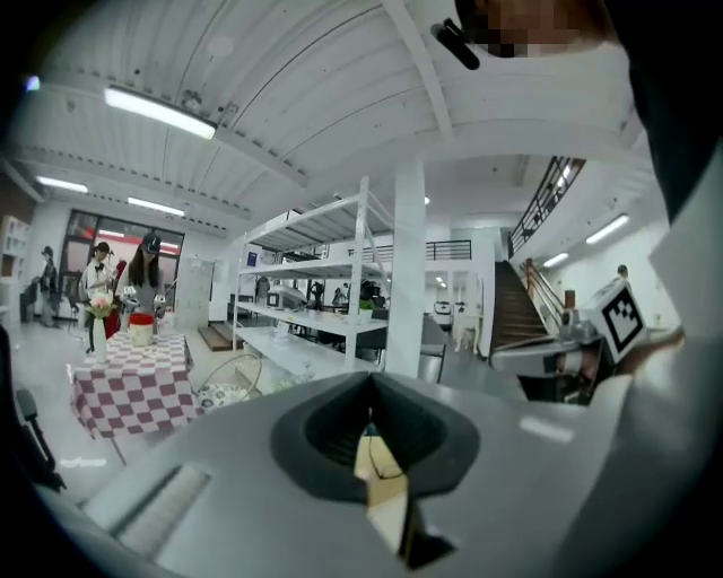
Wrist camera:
The camera is separated from pixel column 395, row 369 by 1.24 m.
The estimated depth of pixel column 278, row 297 from the camera is 1.57 m.
Relative to the camera, pixel column 486, row 374 sits at a depth of 1.93 m.
In this image, the depth of pixel column 455, row 298 is roughly 6.06 m.
